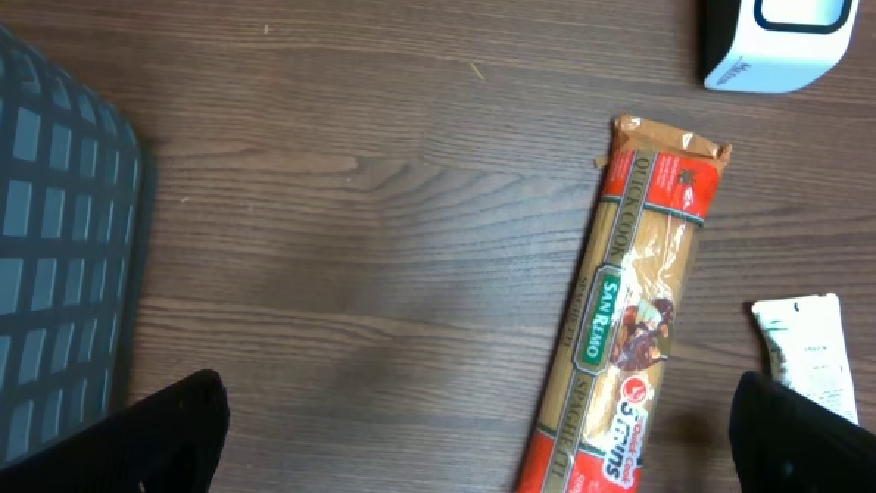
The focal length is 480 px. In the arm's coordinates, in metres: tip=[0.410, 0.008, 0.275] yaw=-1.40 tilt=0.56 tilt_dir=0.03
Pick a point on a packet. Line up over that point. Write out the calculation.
Packet: at (666, 162)
Where the gripper would land: (439, 308)
Offset right in the picture ≈ 0.167 m
Offset up in the picture ≈ 0.113 m
Picture right, in the arm's axes = (cos(yaw), sin(yaw)) = (cos(-1.40), sin(-1.40)) = (0.170, -0.985)
Picture up, in the arm's axes = (-sin(yaw), cos(yaw)) = (0.985, 0.170)
Move = offset right · picture right + offset up · picture up = 0.167 · (0.170, -0.985) + 0.113 · (0.985, 0.170) = (0.140, -0.145) m
Goal = tip + move = (0.410, 0.008) + (0.140, -0.145) = (0.550, -0.137) m
Distance to move = √(0.140² + (-0.145)²) = 0.202 m
Already lined up (within 0.02 m)? 0.202 ≥ 0.02, so no
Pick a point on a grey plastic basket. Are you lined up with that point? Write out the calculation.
Grey plastic basket: at (74, 161)
Where the gripper would land: (439, 308)
Offset right in the picture ≈ -0.213 m
Offset up in the picture ≈ 0.089 m
Picture right, in the arm's axes = (cos(yaw), sin(yaw)) = (cos(-1.40), sin(-1.40)) = (0.170, -0.985)
Picture up, in the arm's axes = (-sin(yaw), cos(yaw)) = (0.985, 0.170)
Move = offset right · picture right + offset up · picture up = -0.213 · (0.170, -0.985) + 0.089 · (0.985, 0.170) = (0.051, 0.225) m
Goal = tip + move = (0.410, 0.008) + (0.051, 0.225) = (0.461, 0.233) m
Distance to move = √(0.051² + 0.225²) = 0.231 m
Lined up (within 0.02 m)? 0.231 ≥ 0.02, so no
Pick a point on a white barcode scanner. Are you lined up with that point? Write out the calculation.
White barcode scanner: at (781, 8)
Where the gripper would land: (439, 308)
Offset right in the picture ≈ 0.242 m
Offset up in the picture ≈ 0.223 m
Picture right, in the arm's axes = (cos(yaw), sin(yaw)) = (cos(-1.40), sin(-1.40)) = (0.170, -0.985)
Picture up, in the arm's axes = (-sin(yaw), cos(yaw)) = (0.985, 0.170)
Move = offset right · picture right + offset up · picture up = 0.242 · (0.170, -0.985) + 0.223 · (0.985, 0.170) = (0.261, -0.200) m
Goal = tip + move = (0.410, 0.008) + (0.261, -0.200) = (0.671, -0.192) m
Distance to move = √(0.261² + (-0.200)²) = 0.329 m
Lined up (within 0.02 m)? 0.329 ≥ 0.02, so no
